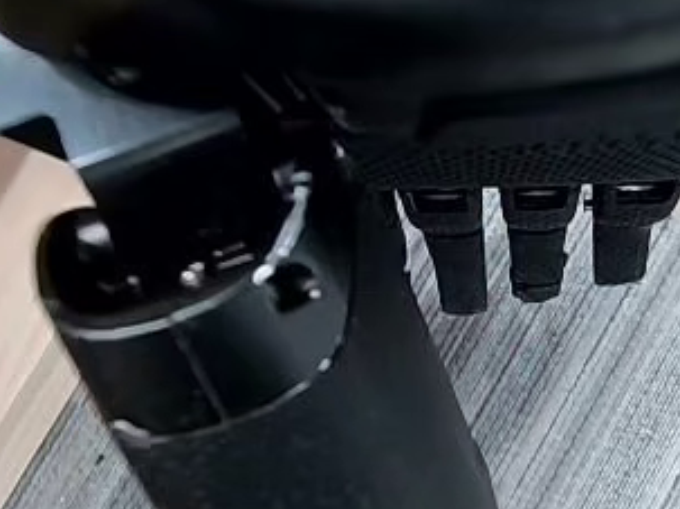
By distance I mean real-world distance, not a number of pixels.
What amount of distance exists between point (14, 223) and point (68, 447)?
0.592 ft

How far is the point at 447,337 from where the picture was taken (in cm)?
52.7

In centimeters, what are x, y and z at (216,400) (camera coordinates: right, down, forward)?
(-1.1, 1.4, 6.5)

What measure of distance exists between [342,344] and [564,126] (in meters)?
0.029

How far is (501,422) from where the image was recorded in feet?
1.639

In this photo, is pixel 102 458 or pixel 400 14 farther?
pixel 102 458

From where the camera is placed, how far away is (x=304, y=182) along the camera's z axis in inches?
2.53

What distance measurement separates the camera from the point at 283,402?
66mm

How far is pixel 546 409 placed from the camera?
1.617ft

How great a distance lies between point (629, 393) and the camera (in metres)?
0.479

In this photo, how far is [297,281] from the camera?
0.210 ft

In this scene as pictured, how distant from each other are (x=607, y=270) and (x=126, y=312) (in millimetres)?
100

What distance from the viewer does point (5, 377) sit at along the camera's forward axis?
0.547 meters

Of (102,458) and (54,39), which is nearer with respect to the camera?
(54,39)

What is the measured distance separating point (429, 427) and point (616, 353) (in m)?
0.458

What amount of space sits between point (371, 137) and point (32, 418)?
22.63 inches

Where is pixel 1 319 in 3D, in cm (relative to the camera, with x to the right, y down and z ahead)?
(-24.6, 5.3, 55.8)

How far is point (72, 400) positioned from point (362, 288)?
581mm

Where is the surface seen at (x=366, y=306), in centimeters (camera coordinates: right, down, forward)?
(0.3, 0.5, 7.0)

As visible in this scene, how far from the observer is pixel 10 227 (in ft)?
1.879

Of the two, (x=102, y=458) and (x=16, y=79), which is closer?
(x=16, y=79)
